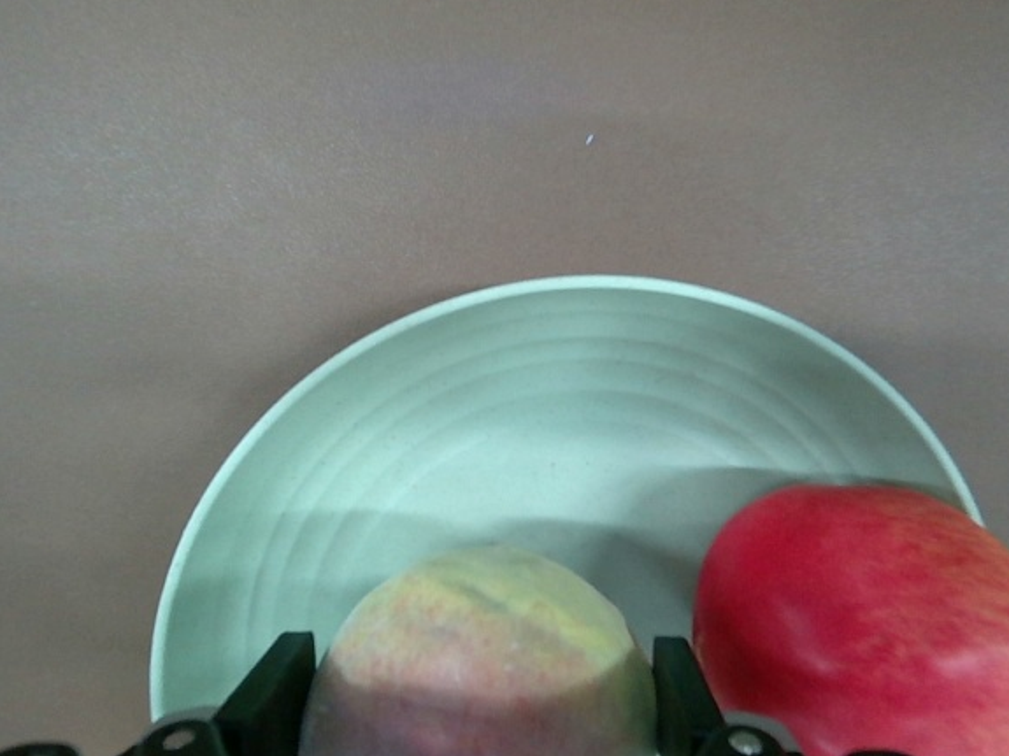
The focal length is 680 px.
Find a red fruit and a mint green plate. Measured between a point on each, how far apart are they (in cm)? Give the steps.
Red fruit: pixel (867, 618), depth ≈ 13.9 cm
Mint green plate: pixel (590, 421), depth ≈ 18.8 cm
Offset across the image ≈ 6.6 cm
Depth offset = 18.8 − 13.9 = 4.9 cm
Straight-line distance = √(offset across the image² + depth offset²) = √(6.6² + 4.9²) = 8.2 cm
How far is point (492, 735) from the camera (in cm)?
12.1
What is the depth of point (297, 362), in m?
0.185
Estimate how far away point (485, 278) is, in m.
0.184
